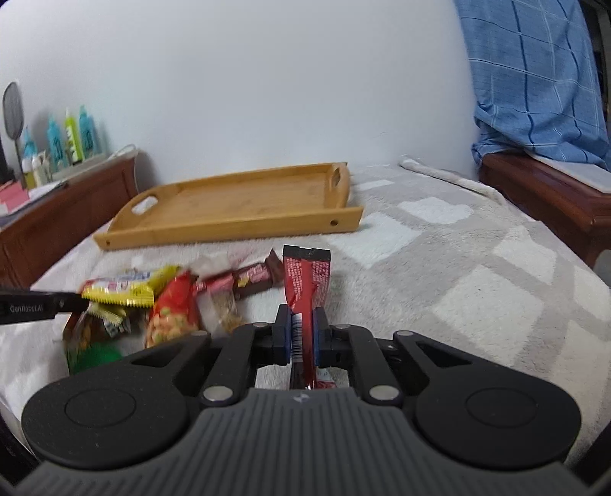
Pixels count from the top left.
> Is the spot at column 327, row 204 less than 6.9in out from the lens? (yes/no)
no
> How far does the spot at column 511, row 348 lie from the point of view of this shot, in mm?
Approximately 155mm.
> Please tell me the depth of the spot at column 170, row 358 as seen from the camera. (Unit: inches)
I'd estimate 2.9in.
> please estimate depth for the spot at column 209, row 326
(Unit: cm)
Its depth is about 19.1cm.
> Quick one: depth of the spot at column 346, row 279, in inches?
About 9.6in.
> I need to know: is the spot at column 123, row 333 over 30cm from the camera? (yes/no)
no
